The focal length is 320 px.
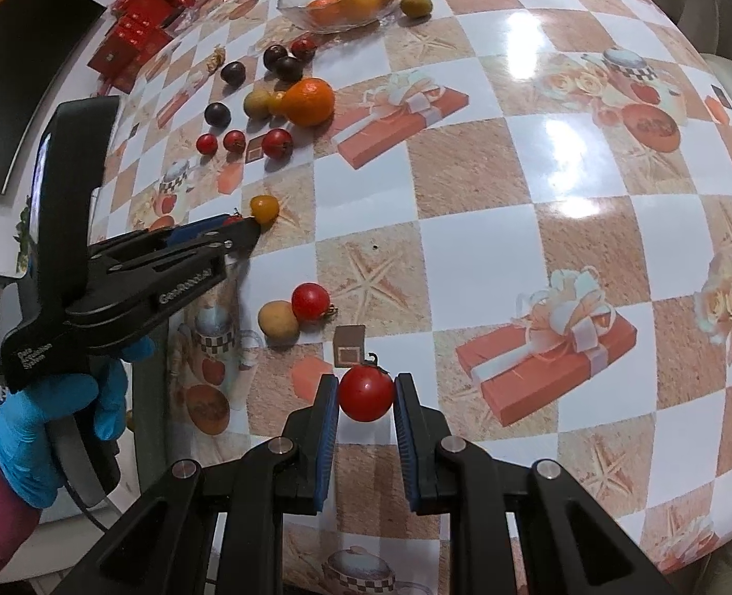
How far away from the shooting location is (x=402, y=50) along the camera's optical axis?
0.197 m

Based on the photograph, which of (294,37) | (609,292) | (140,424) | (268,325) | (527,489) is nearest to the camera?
(527,489)

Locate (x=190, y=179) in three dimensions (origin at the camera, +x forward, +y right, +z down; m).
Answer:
(0.261, -0.170, -0.115)

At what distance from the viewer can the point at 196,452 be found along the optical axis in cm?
22.1

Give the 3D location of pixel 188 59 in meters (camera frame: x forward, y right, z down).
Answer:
(0.319, -0.263, -0.357)

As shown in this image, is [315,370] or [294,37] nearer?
[315,370]

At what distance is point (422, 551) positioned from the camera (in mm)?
146

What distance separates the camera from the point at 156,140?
0.999 ft

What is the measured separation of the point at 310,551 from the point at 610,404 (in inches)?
8.40

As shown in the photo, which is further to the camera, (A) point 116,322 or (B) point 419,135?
(B) point 419,135

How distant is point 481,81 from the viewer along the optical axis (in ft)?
0.568

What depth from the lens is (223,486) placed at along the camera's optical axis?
6.1 cm

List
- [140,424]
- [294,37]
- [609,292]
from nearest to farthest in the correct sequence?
1. [609,292]
2. [140,424]
3. [294,37]

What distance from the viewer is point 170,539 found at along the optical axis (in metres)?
0.039

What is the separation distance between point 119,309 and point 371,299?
13.1 cm

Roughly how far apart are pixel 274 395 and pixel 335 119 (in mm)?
201

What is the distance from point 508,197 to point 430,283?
67 millimetres

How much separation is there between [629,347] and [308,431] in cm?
16.7

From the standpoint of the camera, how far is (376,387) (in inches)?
4.40

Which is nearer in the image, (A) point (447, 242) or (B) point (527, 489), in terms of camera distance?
(B) point (527, 489)

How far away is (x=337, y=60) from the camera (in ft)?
0.714

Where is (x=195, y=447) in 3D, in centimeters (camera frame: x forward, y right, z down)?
(22.2, -14.6, 12.7)

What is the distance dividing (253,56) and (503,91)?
0.269 metres
